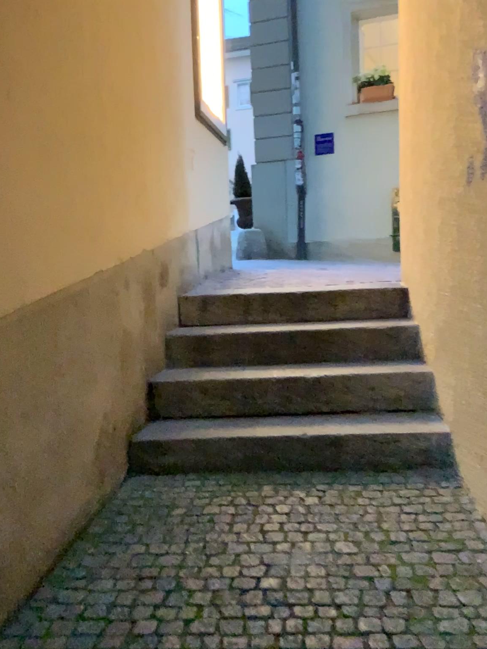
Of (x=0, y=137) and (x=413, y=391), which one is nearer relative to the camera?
(x=0, y=137)

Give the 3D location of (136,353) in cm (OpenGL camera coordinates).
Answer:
(-45, -13, -289)

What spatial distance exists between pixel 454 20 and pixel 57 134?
1.54 meters

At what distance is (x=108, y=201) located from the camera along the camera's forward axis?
2551 mm

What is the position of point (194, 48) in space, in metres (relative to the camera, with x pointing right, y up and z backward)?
(-0.29, 1.65, -4.09)

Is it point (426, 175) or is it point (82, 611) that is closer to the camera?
point (82, 611)

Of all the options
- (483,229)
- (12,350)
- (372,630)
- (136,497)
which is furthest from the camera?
(136,497)

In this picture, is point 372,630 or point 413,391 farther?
point 413,391

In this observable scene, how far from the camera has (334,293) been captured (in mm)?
3696

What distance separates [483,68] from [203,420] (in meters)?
1.76

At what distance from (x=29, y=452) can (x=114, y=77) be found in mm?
1508

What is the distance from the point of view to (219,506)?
2435mm

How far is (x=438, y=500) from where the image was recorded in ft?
7.79

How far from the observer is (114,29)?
2620 mm

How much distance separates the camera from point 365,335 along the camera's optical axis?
11.1 ft

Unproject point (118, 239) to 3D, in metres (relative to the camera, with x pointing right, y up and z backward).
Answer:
(-0.49, 0.33, -2.67)

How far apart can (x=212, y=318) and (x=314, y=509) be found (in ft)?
4.93

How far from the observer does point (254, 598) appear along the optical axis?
5.95ft

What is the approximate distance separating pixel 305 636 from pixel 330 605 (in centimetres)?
16

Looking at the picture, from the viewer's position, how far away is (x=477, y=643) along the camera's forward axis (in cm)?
155

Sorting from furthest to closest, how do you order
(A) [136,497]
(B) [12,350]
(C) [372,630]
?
(A) [136,497] → (B) [12,350] → (C) [372,630]

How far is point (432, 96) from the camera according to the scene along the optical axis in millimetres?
2807

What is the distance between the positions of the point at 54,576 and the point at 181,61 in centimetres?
283
